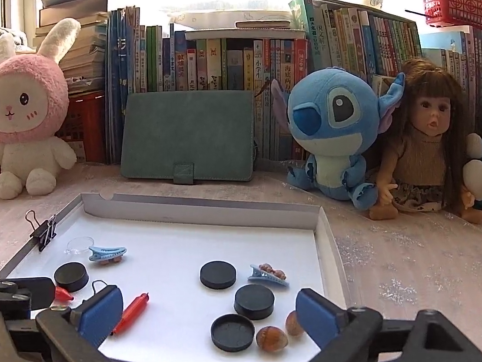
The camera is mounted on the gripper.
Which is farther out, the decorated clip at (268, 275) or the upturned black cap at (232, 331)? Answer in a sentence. Of the decorated clip at (268, 275) and the upturned black cap at (232, 331), the one farther from the camera is the decorated clip.
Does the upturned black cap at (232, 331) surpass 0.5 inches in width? Yes
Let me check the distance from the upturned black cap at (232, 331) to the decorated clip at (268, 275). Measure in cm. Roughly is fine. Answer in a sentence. The vector from the upturned black cap at (232, 331) to the decorated clip at (268, 275) has a length of 7 centimeters.
